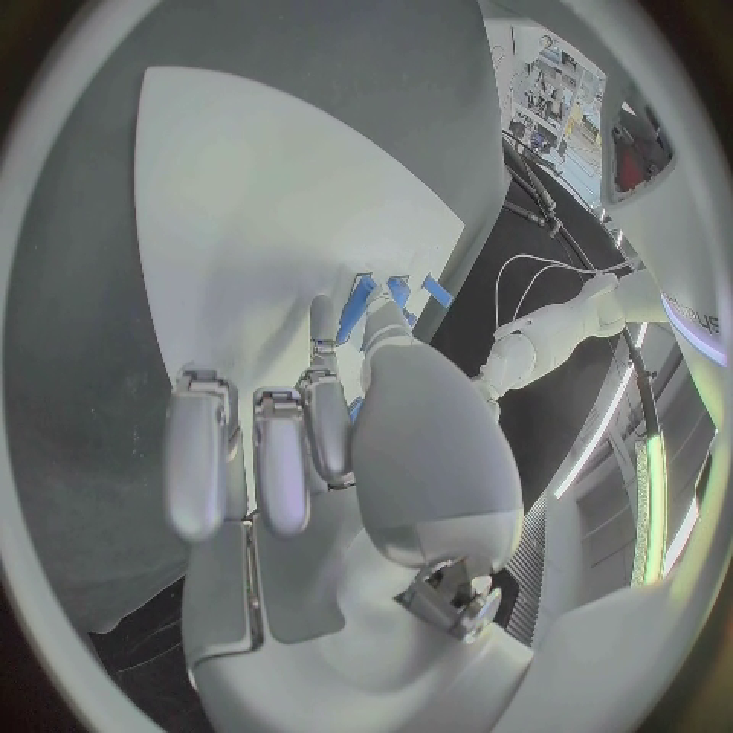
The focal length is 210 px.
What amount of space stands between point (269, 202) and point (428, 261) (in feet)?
0.736

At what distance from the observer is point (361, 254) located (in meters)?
0.140

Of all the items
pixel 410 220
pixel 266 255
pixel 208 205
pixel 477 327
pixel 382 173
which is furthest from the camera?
pixel 477 327

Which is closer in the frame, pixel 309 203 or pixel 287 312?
pixel 309 203

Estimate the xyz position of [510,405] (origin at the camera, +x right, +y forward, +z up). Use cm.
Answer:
(68.2, 78.1, -14.6)

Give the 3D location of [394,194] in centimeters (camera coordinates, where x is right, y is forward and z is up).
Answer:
(2.5, 12.7, 9.8)

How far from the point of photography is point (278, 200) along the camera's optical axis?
0.245 ft

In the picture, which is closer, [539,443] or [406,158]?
[406,158]

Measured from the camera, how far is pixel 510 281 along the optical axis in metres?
0.578

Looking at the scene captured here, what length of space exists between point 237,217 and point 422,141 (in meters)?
0.134

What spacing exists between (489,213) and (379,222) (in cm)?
45.9

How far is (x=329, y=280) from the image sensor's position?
13.2 cm

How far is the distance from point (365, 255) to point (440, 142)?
0.107 meters

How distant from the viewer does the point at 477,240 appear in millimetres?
448

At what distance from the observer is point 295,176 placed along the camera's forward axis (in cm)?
7.3

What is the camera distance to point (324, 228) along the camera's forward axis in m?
0.103

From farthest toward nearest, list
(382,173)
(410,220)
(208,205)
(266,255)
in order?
1. (410,220)
2. (382,173)
3. (266,255)
4. (208,205)

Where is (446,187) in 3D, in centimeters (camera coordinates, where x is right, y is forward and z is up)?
(9.1, 17.5, 15.1)

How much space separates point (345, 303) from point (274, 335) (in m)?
0.061

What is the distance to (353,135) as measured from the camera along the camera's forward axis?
0.078 m

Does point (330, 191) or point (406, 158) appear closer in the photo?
point (330, 191)

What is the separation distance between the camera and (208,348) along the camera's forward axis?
0.088 metres
